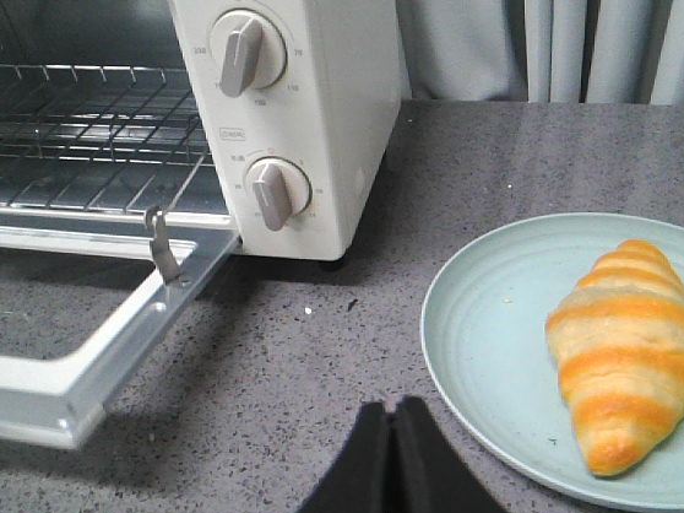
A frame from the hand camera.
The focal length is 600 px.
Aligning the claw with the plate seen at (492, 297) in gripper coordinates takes 6.0 cm to the right and 6.5 cm down.
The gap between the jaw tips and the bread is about 19.0 cm.
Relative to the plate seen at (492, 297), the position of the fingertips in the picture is lower.
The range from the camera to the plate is 36.2 cm.
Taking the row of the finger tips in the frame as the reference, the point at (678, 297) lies above it.
